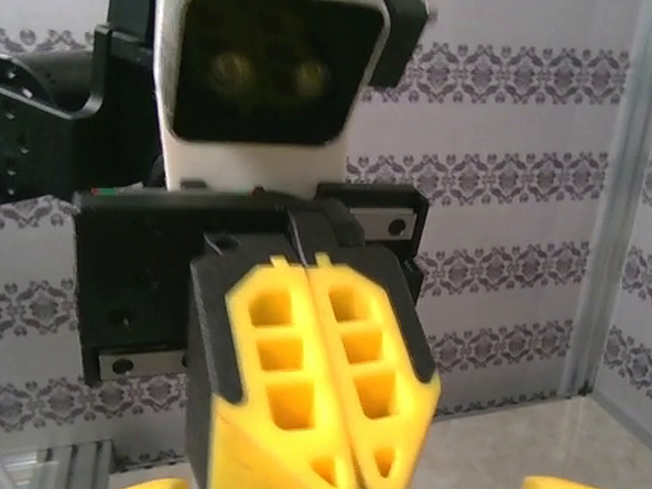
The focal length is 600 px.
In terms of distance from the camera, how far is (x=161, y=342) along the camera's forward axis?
6.80 inches

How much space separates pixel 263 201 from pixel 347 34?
5.1 cm

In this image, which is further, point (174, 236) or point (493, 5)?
point (493, 5)

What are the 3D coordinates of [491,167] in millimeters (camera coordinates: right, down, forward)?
(222, -102, 800)

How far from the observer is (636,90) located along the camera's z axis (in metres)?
0.80

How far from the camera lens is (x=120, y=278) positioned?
15.5cm

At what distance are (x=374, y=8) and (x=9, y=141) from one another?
18.2 centimetres

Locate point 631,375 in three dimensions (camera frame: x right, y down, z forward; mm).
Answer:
(463, 199, 871)

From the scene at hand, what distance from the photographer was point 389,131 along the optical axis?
744 mm

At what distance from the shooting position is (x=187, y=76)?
0.425 ft

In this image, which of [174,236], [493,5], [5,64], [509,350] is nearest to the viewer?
[174,236]

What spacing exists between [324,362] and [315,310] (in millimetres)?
14

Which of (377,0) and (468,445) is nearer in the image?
(377,0)

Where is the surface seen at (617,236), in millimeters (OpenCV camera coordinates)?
(433, -13, 868)

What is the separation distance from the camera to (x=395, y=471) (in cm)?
11.6

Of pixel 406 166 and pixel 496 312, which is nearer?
pixel 406 166

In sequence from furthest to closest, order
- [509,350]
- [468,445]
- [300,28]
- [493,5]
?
[509,350]
[468,445]
[493,5]
[300,28]

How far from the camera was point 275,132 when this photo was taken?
0.495 feet

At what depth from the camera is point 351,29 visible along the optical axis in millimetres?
130

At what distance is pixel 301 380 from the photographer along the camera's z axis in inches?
4.87

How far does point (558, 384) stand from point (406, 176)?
47.6cm

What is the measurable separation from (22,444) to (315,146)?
76.2cm

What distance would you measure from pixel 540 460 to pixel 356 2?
77.4 cm
